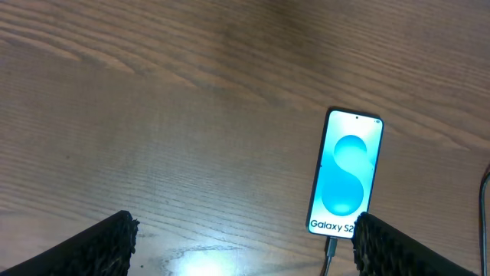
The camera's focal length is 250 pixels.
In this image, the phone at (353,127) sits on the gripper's right.
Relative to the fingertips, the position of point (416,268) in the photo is lower.
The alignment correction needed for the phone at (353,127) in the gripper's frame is 13.2 cm to the right and 5.1 cm down.
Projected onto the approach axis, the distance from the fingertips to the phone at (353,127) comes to 21.2 cm.
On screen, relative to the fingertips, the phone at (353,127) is higher.
